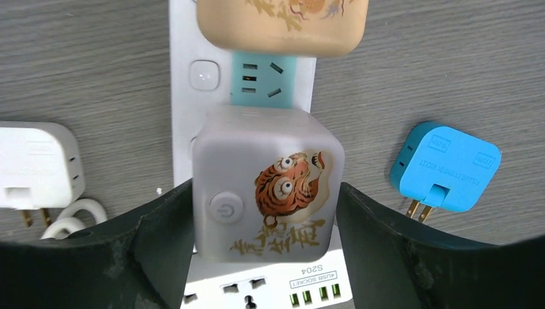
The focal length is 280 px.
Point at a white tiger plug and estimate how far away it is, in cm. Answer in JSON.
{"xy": [269, 154], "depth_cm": 9.8}
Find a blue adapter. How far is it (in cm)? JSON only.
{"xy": [445, 167], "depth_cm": 19.1}
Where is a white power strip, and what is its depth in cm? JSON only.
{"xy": [281, 286], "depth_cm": 19.7}
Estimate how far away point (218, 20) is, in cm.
8.6
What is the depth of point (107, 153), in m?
0.19
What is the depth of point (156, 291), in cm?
9.1
